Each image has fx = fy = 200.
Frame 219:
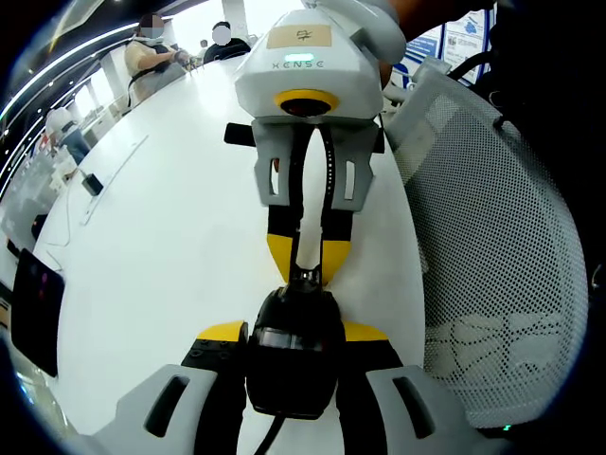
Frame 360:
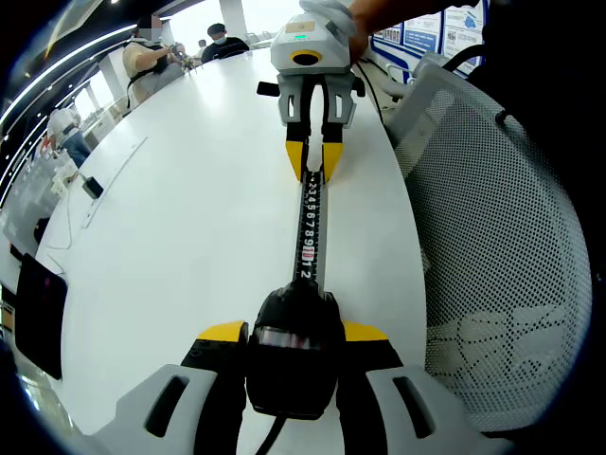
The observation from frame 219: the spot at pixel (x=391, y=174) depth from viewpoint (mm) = 256
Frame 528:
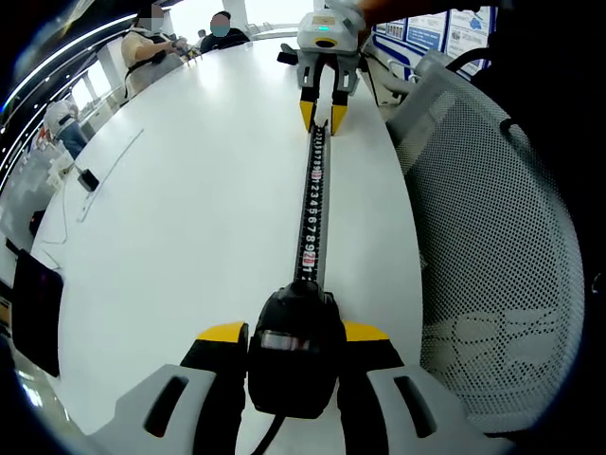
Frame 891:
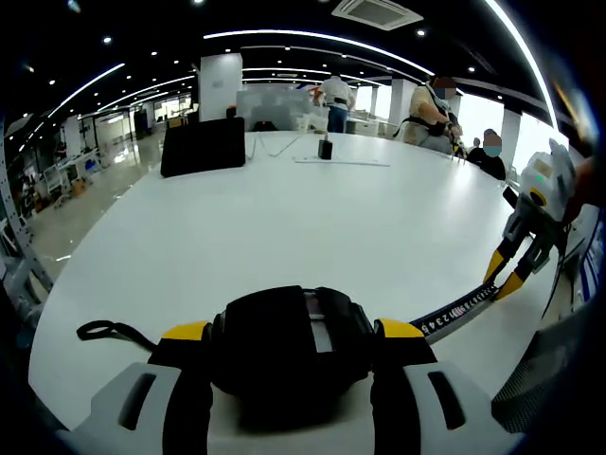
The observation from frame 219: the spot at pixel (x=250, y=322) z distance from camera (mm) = 165
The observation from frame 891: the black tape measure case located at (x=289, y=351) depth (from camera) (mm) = 64
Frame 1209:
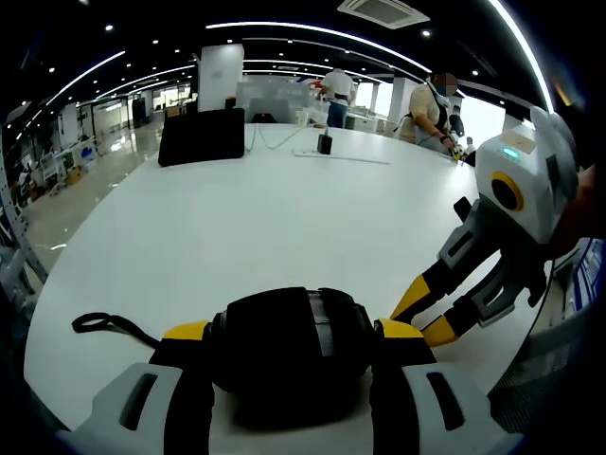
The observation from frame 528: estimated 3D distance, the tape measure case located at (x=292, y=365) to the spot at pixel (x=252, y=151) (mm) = 274
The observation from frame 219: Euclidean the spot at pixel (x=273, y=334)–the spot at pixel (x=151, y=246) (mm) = 222
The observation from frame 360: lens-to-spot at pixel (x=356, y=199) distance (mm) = 228
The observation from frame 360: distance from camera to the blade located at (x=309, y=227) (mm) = 209
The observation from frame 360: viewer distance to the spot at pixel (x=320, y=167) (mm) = 249
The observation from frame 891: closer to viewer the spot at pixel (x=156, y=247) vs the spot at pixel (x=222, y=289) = spot at pixel (x=222, y=289)
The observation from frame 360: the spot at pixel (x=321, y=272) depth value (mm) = 184
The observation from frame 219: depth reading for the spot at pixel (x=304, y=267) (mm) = 192
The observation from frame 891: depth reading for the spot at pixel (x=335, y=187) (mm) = 403
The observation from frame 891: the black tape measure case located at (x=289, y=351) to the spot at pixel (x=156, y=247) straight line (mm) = 251
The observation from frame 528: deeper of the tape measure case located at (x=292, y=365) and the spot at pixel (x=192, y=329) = spot at pixel (x=192, y=329)
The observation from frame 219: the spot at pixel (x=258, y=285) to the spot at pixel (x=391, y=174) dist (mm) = 228
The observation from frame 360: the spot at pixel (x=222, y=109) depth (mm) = 407
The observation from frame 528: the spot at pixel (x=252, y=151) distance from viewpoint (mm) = 275
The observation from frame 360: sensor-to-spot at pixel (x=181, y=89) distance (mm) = 670
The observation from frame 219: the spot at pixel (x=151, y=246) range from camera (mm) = 211
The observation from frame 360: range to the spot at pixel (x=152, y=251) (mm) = 209
